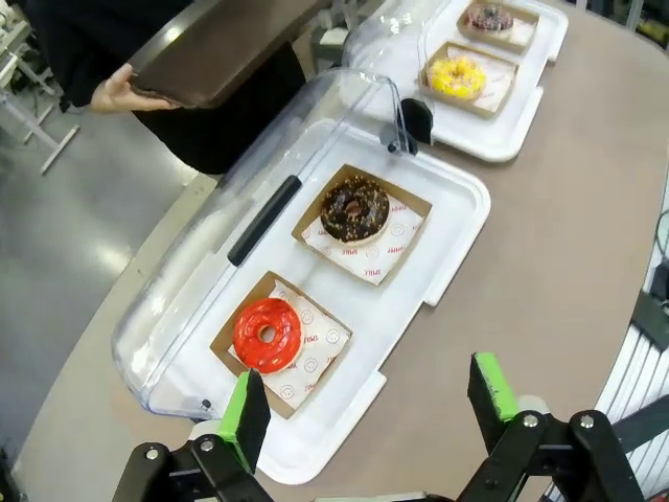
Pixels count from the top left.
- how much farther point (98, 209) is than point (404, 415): 50.0 inches
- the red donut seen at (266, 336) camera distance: 17.2 inches
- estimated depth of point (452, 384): 16.6 inches
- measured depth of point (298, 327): 17.1 inches
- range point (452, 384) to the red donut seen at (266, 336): 9.1 inches
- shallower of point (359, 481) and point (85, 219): Point (359, 481)
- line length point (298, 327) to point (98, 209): 67.3 inches
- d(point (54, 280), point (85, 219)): 13.9 inches
